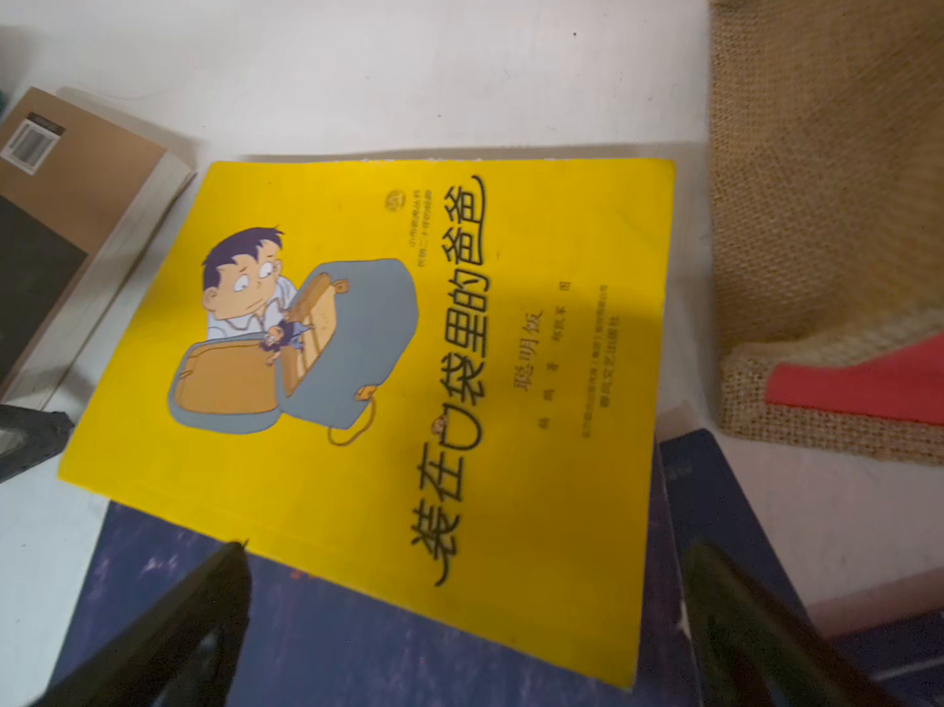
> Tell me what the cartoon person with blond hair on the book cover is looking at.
The large cartoon person has dark purple hair, not blond, and is looking down at a tiny figure at the open case.
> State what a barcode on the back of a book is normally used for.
It is scanned to identify the book, usually when it is sold or tracked in stock.
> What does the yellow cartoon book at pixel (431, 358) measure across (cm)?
15.2
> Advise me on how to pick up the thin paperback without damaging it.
Grip it gently near the spine with the cover closed so that the pages don't bend or tear.
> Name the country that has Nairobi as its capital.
Nairobi is the capital of Kenya.
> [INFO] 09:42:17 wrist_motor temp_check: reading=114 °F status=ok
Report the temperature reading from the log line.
114 °F
